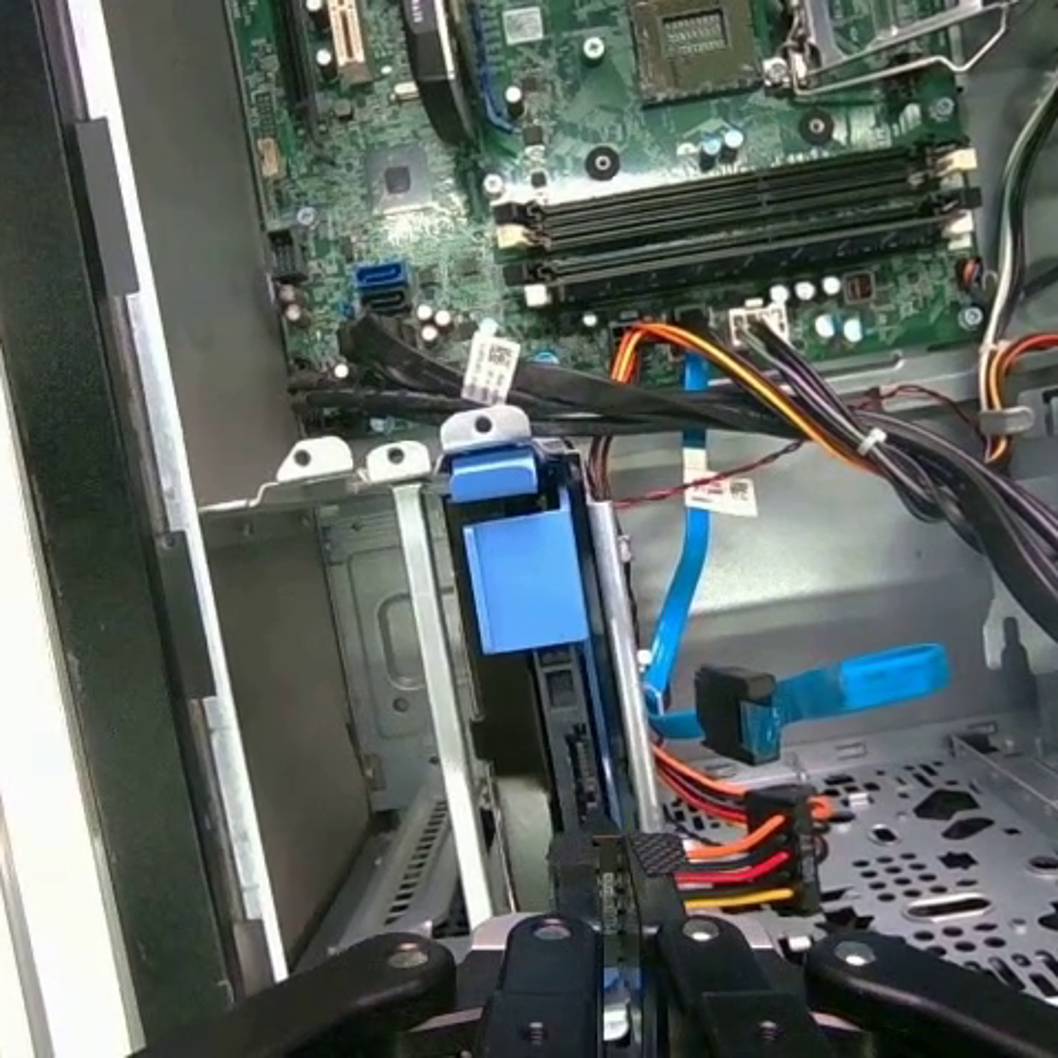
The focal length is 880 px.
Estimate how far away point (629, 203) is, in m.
0.299
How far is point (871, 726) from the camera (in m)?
0.337
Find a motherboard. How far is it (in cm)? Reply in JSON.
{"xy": [547, 175], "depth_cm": 30.4}
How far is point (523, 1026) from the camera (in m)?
0.088
